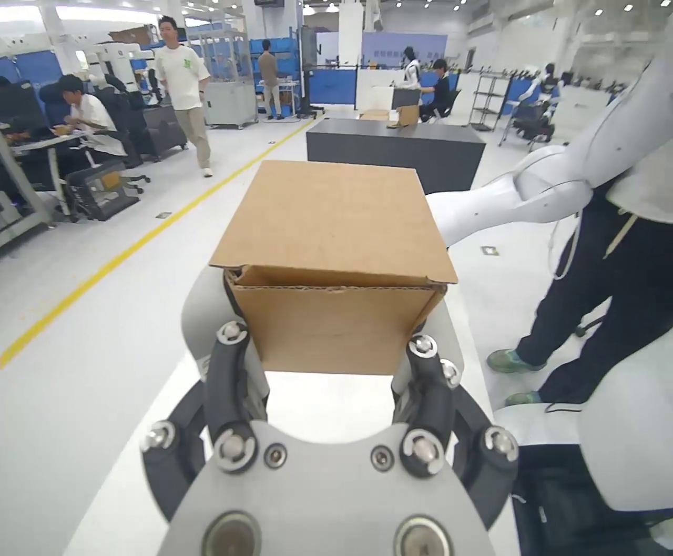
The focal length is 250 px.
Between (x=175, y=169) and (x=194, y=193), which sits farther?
(x=175, y=169)

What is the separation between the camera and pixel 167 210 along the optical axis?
8.139 feet

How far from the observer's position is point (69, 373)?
1.156m

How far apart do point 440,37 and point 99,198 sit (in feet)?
24.405

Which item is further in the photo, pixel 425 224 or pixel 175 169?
pixel 175 169

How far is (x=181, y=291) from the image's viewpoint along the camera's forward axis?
160.2 cm

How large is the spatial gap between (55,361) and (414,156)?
2024 mm

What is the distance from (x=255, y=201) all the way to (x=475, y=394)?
512 millimetres

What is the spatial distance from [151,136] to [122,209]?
1.702 m

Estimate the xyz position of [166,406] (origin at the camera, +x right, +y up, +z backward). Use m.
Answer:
(-0.292, -0.226, -0.439)

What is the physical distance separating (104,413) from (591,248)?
6.328ft

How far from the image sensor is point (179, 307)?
1500 millimetres

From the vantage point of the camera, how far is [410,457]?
58 millimetres

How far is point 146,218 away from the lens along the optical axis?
234.8 cm

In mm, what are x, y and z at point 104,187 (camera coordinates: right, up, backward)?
(-2187, 915, -2324)

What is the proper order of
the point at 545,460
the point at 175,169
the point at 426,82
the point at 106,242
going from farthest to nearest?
the point at 426,82 > the point at 175,169 > the point at 106,242 > the point at 545,460

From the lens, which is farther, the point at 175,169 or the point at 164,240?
the point at 175,169

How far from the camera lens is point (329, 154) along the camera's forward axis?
3.630 feet

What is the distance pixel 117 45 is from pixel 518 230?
17.833ft

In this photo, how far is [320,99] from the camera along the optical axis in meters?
6.853

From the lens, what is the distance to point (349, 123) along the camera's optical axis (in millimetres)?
1224

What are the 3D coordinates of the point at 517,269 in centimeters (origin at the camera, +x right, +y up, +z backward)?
(136.9, 8.5, -177.4)

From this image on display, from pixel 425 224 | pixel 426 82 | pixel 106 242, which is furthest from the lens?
pixel 426 82
